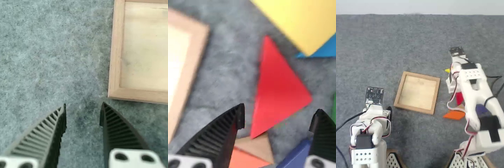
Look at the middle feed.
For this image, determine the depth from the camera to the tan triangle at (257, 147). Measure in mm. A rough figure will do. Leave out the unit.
152

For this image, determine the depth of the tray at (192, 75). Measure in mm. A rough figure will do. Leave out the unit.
128

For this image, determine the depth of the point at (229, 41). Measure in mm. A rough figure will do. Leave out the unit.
127

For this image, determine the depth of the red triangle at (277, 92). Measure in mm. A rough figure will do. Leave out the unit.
134

